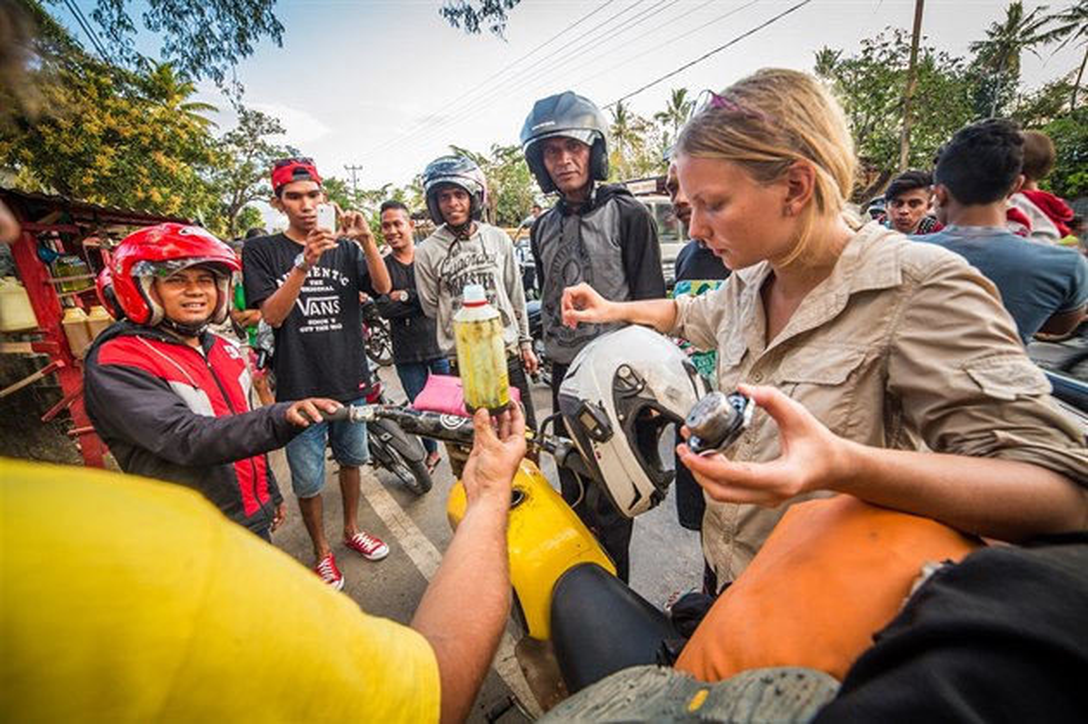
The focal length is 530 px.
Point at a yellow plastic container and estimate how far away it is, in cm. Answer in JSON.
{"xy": [480, 353], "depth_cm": 87.8}
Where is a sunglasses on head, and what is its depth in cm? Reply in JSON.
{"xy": [722, 106], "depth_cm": 76.1}
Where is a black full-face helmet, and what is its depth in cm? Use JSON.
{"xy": [567, 127], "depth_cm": 148.1}
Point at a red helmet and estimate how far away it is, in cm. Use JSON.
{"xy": [164, 263], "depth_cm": 105.5}
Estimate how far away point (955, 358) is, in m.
0.610
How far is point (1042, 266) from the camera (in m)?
1.146
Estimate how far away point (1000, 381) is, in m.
0.590
